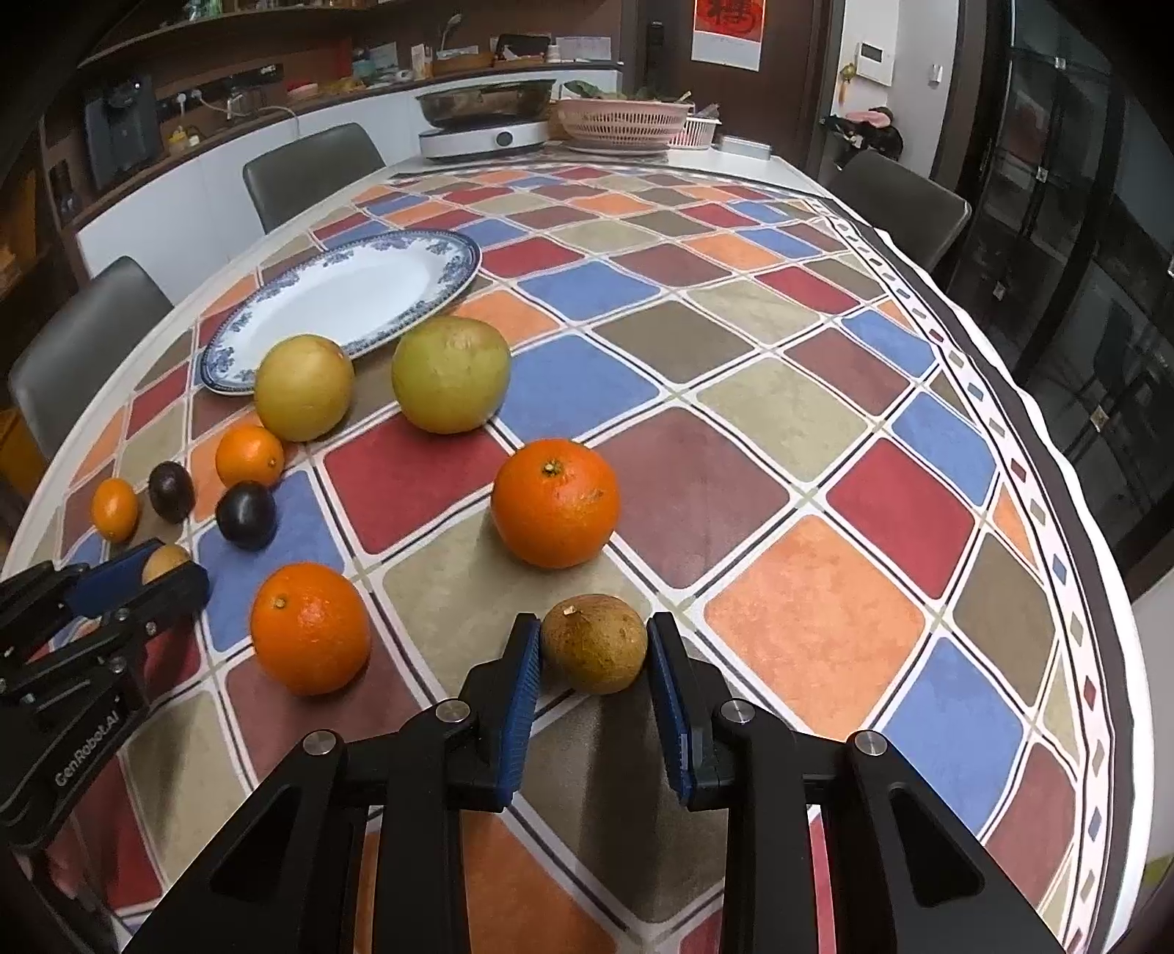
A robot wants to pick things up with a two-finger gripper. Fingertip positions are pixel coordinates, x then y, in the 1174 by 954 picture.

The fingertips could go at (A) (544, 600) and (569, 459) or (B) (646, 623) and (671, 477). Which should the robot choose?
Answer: A

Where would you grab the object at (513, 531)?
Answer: [[465, 531], [646, 514]]

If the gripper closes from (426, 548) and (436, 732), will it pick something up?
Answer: No

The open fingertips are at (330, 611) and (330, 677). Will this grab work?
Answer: No

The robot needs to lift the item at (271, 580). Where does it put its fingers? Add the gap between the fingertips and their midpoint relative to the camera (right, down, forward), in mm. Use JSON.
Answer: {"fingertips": [[280, 719], [376, 568]], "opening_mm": 62, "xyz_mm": [-84, 43, 120]}

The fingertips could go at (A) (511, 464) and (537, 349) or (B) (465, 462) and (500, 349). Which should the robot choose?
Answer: B

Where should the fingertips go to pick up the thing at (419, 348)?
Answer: [[382, 401], [533, 392]]

